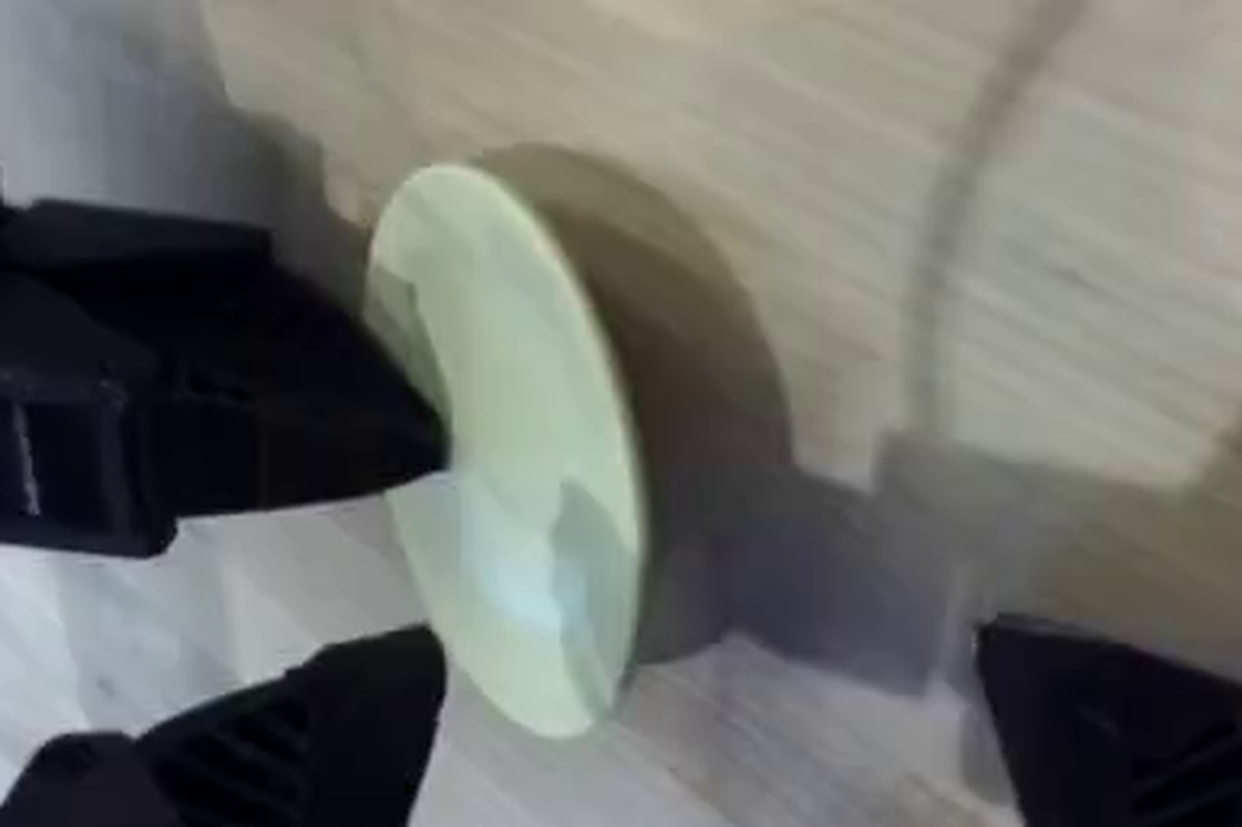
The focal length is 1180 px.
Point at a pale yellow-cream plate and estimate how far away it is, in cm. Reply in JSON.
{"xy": [516, 442], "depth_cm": 23.6}
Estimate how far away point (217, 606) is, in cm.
36.8
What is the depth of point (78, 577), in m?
0.418
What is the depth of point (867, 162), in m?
0.191
